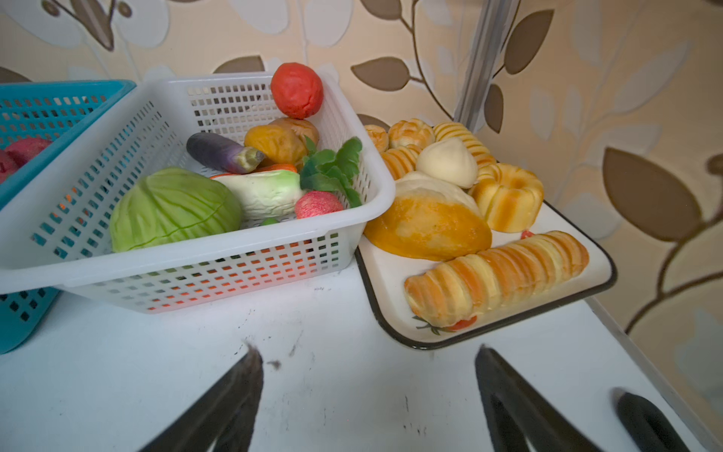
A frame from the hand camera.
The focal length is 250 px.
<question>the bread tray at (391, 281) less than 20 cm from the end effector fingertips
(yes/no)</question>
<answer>yes</answer>
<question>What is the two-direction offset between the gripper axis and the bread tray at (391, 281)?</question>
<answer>2.3 cm right, 8.0 cm down</answer>
